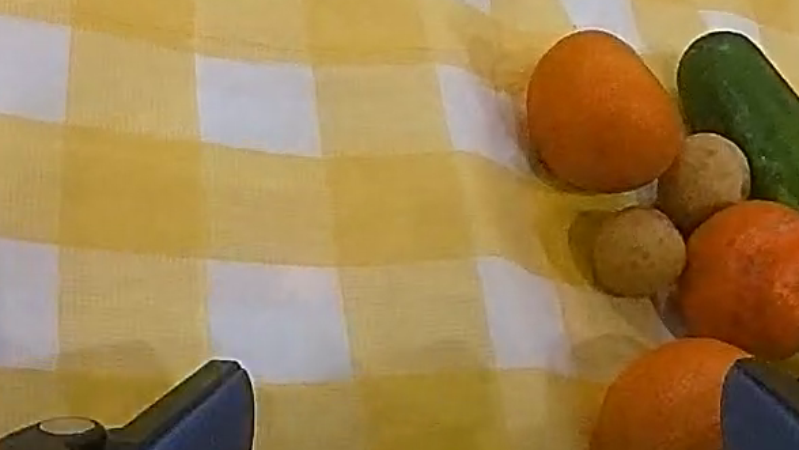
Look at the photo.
### Which side of the small brown fruit near (635, 250), left or right from the camera's view, can a gripper come in from sideways with no risk of bumping the orange near (756, 282)?
left

### Suppose the picture is drawn on a screen starting at its bottom row. Which shows up first, the cucumber or the small brown fruit near (635, 250)?
the small brown fruit

### Bucketing x into two bins where bin 0 is the right half, which does the cucumber fall in, column 1 or column 0?
column 0

### For the quickest grab of the orange near (756, 282), should the gripper parked at the left or right edge of the picture be used?
right

### Compared with the small brown fruit near (635, 250), does the cucumber have more room between it and the photo's top edge?
no

